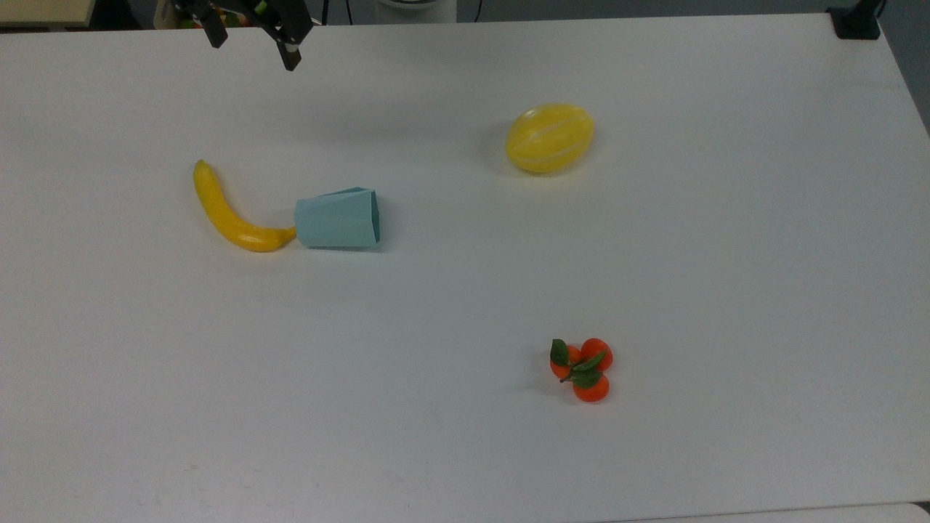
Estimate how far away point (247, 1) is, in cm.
61.3
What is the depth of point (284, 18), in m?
0.609
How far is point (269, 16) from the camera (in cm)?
63.0
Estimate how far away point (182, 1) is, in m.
0.654
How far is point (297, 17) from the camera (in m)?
0.631
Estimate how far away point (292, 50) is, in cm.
65.6
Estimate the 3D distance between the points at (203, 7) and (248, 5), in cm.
5.7
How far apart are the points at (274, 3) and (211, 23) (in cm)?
12.3
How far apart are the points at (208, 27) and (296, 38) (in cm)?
11.9
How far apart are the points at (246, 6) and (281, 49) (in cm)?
5.2
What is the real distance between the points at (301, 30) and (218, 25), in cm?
11.9
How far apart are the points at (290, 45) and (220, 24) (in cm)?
10.1
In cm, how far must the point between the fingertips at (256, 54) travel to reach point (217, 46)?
4.5
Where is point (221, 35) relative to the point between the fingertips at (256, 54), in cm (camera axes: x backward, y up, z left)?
-0.5, 2.1, 3.9
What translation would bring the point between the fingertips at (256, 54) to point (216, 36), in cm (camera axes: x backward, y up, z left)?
0.4, 1.7, 4.2
